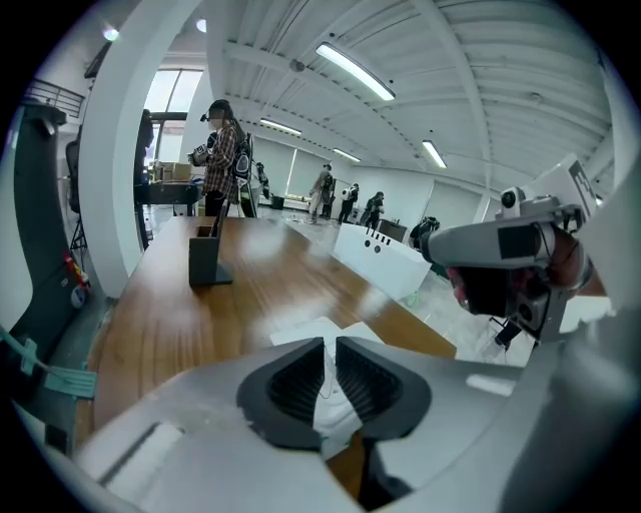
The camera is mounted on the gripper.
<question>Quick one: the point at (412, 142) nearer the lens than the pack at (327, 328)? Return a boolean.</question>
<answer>False</answer>
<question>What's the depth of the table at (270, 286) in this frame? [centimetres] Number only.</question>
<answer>31.9</answer>
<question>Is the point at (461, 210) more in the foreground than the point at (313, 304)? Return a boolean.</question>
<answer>False</answer>
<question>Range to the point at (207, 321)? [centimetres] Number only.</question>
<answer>19.4</answer>
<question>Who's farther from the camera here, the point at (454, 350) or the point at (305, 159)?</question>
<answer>point at (305, 159)</answer>
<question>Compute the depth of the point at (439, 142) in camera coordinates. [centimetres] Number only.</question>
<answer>220.5</answer>
